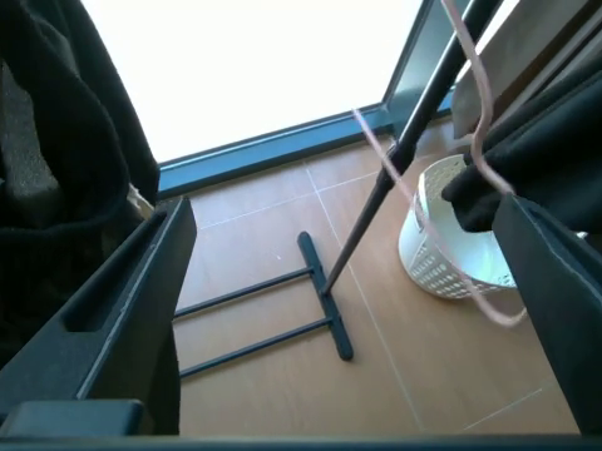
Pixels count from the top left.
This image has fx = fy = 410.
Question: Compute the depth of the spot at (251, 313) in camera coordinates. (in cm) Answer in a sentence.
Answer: In camera coordinates, the spot at (251, 313) has a depth of 118.4 centimetres.

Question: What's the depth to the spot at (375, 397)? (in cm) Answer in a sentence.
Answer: The depth of the spot at (375, 397) is 110.6 centimetres.

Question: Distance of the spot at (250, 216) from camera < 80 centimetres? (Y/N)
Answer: N.

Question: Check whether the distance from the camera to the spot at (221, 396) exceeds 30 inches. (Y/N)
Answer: Y.

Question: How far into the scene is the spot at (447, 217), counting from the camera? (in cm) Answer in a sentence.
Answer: From the lens, the spot at (447, 217) is about 123.3 centimetres away.

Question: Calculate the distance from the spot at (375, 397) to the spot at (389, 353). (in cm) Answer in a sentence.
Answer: Measured point to point, the spot at (375, 397) and the spot at (389, 353) are 12.5 centimetres apart.

